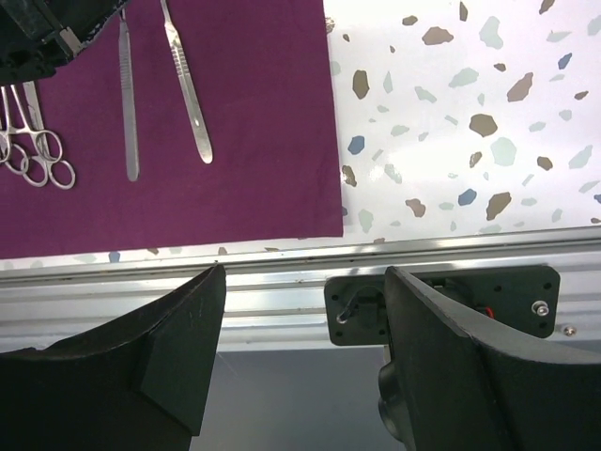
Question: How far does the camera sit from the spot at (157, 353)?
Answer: 3.2 in

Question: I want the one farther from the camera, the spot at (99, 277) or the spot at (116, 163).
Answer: the spot at (99, 277)

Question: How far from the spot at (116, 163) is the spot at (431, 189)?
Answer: 10.6 in

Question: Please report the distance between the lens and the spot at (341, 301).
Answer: 13.4 in

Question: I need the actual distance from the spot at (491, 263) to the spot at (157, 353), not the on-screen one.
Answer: 12.0 in

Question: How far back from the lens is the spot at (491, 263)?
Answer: 12.5 in

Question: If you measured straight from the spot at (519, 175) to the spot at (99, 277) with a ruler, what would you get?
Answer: 15.7 in

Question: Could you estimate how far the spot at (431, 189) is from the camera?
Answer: 11.8 in

